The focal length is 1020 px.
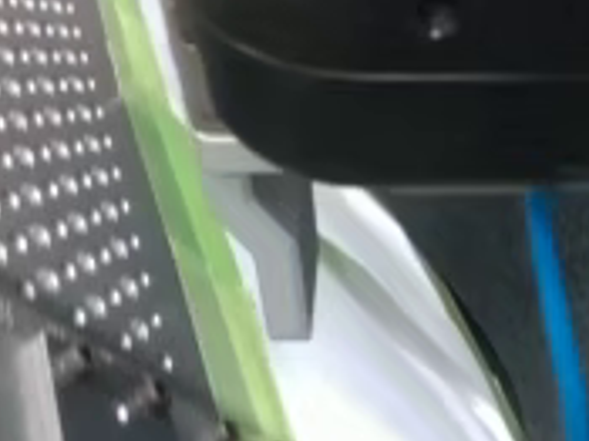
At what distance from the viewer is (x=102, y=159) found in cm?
41.6

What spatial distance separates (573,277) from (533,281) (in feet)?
0.141

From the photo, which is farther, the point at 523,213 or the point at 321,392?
the point at 523,213

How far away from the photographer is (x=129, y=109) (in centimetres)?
48.1

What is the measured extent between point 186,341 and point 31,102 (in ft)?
0.349

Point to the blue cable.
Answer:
[577, 419]

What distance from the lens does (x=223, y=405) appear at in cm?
36.5

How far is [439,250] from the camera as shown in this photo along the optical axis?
2.976ft

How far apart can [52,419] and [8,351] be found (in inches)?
0.90

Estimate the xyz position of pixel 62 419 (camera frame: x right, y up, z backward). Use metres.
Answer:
(-0.060, -0.052, -0.273)

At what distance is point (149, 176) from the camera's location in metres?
0.447

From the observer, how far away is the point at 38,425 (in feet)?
0.889

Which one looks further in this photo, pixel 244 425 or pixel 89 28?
pixel 89 28

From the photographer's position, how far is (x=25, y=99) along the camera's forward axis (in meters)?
0.393

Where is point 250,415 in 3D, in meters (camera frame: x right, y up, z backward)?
(-0.016, -0.072, -0.379)

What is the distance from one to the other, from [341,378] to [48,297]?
206 millimetres

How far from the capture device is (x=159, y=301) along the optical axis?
376mm

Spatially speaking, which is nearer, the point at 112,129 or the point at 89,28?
the point at 112,129
